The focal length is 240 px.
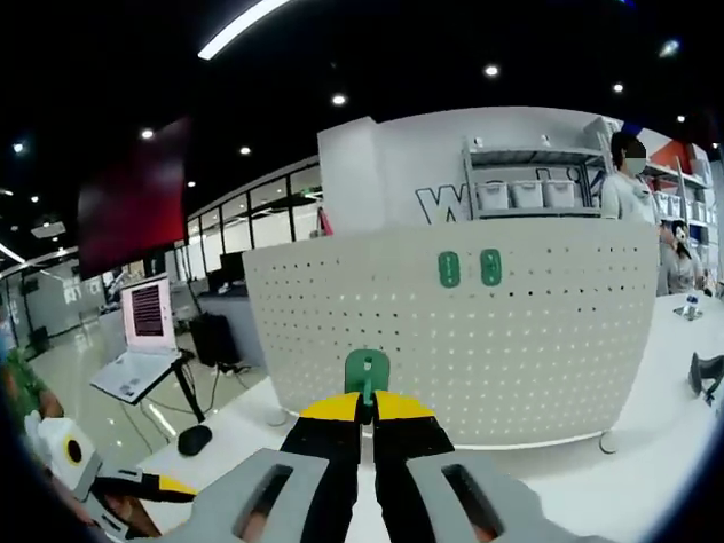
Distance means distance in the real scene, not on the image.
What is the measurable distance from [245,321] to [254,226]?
8.924ft

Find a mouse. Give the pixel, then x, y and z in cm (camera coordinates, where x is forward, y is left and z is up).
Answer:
(193, 440), at (31.9, 35.9, -34.9)

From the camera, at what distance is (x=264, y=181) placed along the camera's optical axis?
4.046 m

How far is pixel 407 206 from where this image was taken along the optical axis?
2.637m

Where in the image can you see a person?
(626, 187)

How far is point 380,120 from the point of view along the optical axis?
8.412 ft

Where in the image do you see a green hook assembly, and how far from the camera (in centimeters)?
(367, 374), 12.3 centimeters

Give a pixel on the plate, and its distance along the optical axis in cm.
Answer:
(500, 340), 26.7 cm

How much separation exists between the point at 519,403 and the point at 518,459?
11.6cm

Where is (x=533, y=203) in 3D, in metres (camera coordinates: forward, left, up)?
(1.647, -1.465, 0.602)

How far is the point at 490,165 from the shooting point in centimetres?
210.9

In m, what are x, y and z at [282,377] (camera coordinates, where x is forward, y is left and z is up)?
(0.452, 0.167, -0.219)

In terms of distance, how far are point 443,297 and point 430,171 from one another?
254.7 cm

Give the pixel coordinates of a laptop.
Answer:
[146, 316]

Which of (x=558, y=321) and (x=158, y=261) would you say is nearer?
(x=558, y=321)

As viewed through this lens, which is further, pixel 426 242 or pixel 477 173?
pixel 477 173

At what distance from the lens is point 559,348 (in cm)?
23.1

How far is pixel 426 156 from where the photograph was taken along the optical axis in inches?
96.42

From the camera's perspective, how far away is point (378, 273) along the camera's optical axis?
322mm

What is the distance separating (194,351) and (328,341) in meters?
3.225

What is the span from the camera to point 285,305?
15.91 inches

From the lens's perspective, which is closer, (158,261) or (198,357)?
(158,261)
